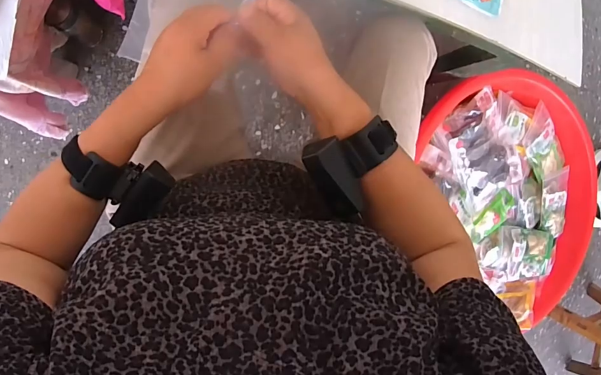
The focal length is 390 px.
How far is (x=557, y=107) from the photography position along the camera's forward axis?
82.6 cm

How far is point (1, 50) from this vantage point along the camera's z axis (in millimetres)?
389

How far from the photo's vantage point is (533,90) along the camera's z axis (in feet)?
2.729

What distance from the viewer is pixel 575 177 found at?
2.806 feet

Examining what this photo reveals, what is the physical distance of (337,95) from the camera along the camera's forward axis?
33.6 centimetres

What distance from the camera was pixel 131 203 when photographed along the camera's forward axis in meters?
0.325

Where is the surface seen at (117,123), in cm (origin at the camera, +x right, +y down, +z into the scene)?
(-14.6, -5.0, 28.6)

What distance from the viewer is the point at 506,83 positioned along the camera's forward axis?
811mm

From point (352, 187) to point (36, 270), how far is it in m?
0.274

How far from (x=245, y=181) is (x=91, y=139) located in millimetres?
161

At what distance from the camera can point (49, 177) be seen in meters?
0.284

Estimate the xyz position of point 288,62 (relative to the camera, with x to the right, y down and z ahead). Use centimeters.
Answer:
(-0.9, -10.6, 32.0)

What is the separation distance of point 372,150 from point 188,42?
0.184m

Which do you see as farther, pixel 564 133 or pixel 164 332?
pixel 564 133

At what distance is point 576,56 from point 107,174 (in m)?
0.644

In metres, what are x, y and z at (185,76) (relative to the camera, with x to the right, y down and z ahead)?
(-0.091, -0.089, 0.294)

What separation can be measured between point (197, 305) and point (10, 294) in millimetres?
130

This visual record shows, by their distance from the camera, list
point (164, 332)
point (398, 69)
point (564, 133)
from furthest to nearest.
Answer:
point (564, 133) > point (398, 69) > point (164, 332)

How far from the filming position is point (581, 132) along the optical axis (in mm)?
815

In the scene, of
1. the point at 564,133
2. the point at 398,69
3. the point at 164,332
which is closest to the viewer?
the point at 164,332

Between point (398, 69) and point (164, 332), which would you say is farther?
point (398, 69)

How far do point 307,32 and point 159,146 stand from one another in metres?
0.205
